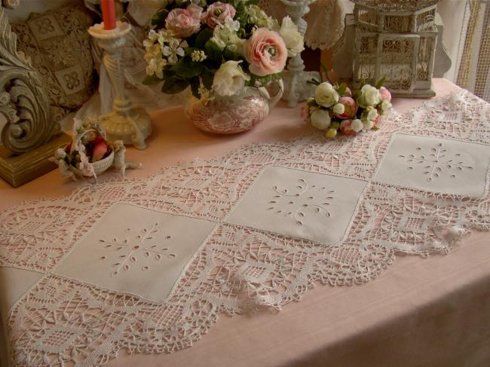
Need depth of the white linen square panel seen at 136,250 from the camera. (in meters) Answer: I'd estimate 1.281 m.
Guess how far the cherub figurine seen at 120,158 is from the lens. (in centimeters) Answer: Its depth is about 142.8 cm.
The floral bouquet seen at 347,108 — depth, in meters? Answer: I'd estimate 1.476 m.
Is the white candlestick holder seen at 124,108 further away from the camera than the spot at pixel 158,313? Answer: Yes.
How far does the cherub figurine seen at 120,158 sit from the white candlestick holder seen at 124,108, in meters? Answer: Around 0.114 m, point to point.
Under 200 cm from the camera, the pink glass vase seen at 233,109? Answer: Yes.
